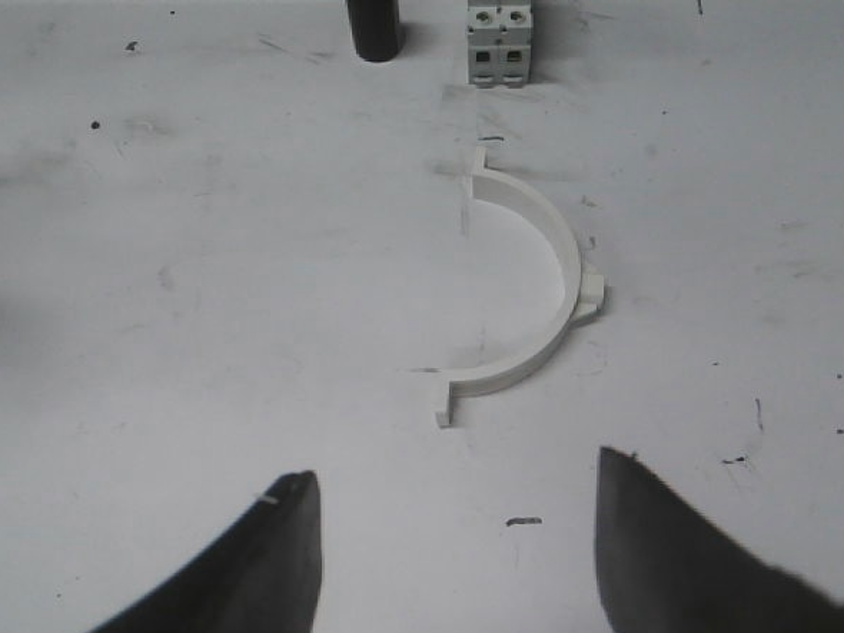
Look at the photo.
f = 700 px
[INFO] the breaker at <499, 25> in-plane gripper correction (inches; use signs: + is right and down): (0.9, -3.5)
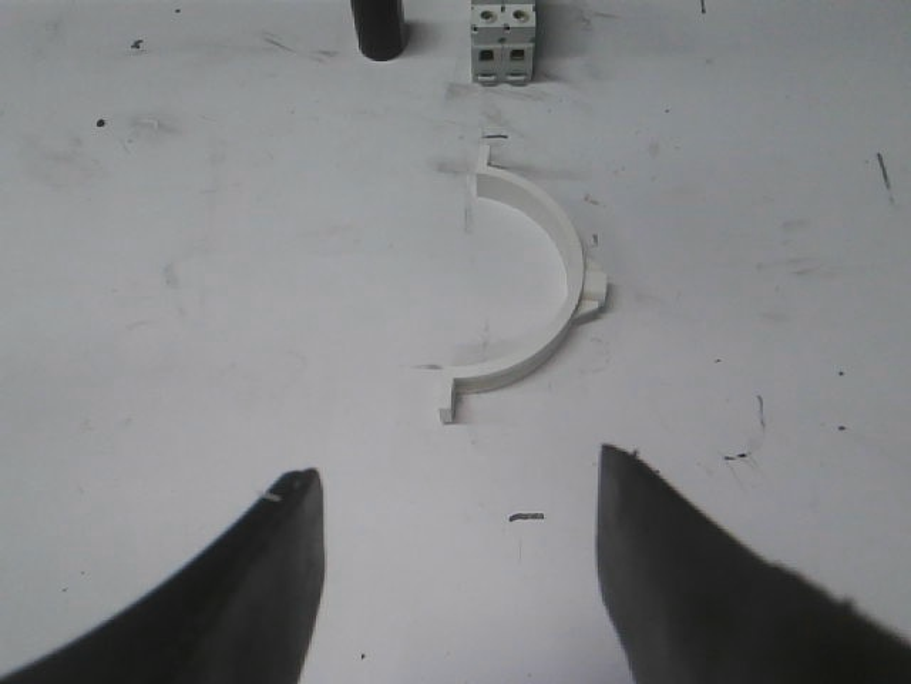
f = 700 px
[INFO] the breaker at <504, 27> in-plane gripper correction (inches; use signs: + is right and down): (0.9, -3.5)
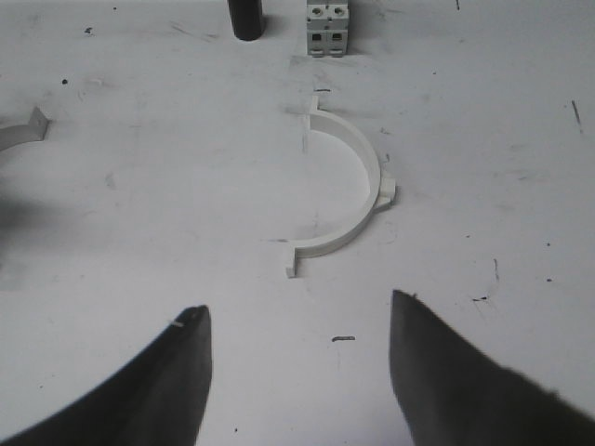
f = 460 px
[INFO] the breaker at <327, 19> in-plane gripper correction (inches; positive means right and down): (0.9, -3.4)
